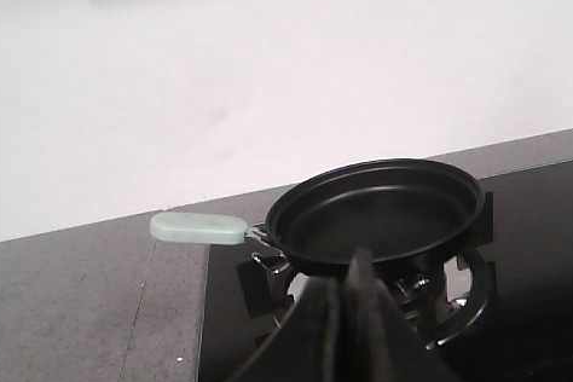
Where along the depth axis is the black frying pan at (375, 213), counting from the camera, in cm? about 50.2 cm
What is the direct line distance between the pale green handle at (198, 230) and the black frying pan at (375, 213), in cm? about 15.9 cm
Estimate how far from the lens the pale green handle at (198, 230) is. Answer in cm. about 40.2 cm
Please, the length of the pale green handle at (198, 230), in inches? about 2.6 in
